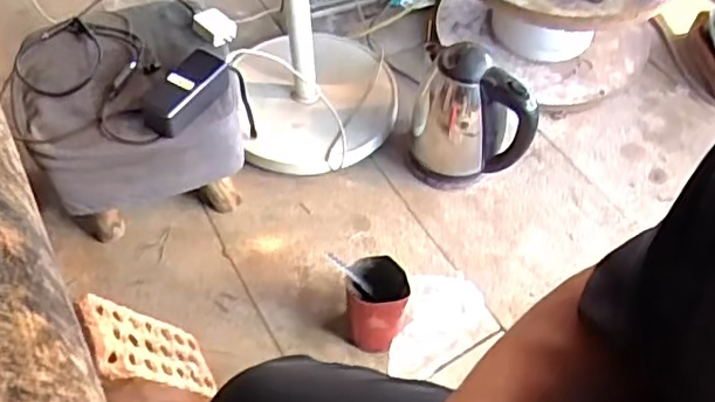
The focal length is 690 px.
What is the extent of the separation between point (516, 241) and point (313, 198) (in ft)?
1.11

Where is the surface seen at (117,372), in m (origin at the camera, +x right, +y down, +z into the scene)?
(-0.264, 0.189, 0.761)

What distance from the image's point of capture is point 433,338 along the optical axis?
3.298 feet

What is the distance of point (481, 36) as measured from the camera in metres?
1.32

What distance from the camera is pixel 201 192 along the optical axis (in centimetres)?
109.0

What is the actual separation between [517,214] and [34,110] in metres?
0.75

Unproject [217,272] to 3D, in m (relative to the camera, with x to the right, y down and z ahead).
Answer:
(-0.218, 0.112, 1.074)

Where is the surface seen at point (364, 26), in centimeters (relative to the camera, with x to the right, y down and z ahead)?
(1.4, -34.4, 136.2)

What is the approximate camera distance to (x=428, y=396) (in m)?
0.56

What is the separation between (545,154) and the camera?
47.60 inches

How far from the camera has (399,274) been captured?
918 mm

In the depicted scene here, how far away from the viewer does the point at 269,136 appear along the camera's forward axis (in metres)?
1.17

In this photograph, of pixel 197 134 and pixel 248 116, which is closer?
pixel 197 134

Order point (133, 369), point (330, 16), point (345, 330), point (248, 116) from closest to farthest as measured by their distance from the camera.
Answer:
point (133, 369) < point (345, 330) < point (248, 116) < point (330, 16)

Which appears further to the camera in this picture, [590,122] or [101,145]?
[590,122]

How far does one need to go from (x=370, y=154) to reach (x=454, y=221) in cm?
18.5

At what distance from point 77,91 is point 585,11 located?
77.0cm

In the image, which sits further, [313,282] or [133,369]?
[313,282]

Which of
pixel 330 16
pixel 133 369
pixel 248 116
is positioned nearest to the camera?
pixel 133 369

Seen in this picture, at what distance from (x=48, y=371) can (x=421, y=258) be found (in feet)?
2.26

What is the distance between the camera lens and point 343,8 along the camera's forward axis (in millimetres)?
1381

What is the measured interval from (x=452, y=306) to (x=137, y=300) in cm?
48.0

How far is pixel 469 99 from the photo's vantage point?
3.618 feet
